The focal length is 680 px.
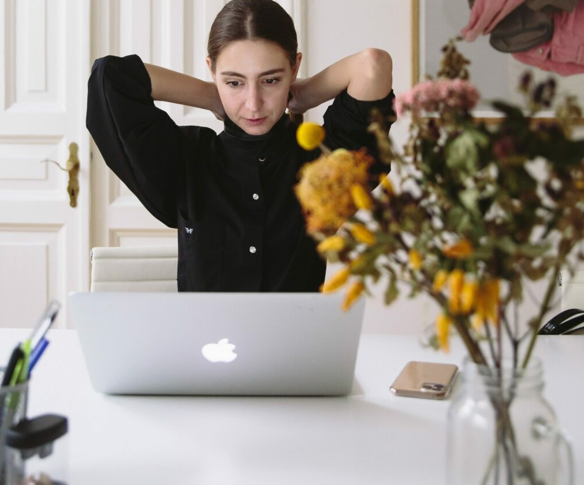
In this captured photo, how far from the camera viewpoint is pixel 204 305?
85 centimetres

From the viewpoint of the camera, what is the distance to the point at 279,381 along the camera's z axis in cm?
94

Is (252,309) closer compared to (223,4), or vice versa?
(252,309)

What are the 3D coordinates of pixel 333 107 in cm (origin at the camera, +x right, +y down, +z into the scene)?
(9, -31, 157)

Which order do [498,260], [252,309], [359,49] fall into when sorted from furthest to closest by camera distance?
[359,49], [252,309], [498,260]

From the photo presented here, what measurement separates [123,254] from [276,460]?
1094 millimetres

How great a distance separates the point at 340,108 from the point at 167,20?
4.38 ft

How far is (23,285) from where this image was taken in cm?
267

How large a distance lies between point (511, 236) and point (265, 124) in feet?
3.38

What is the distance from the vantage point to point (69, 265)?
2650 millimetres

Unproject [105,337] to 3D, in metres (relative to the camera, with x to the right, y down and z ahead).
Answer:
(-0.24, 0.12, 0.88)

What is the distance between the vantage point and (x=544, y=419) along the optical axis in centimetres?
55

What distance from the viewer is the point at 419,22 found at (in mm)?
2577

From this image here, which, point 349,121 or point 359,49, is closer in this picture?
point 349,121

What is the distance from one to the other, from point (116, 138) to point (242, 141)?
282 mm

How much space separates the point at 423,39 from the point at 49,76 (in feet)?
4.71

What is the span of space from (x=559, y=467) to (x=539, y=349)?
2.53 feet

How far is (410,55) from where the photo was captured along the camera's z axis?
8.53ft

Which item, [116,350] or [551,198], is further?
[116,350]

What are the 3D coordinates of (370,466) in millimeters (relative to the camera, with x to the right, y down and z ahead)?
(84, 241, 732)

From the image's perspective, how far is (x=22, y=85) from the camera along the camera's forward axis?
2.66m

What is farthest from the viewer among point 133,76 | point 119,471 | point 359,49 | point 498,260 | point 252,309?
point 359,49

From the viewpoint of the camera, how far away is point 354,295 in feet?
1.69
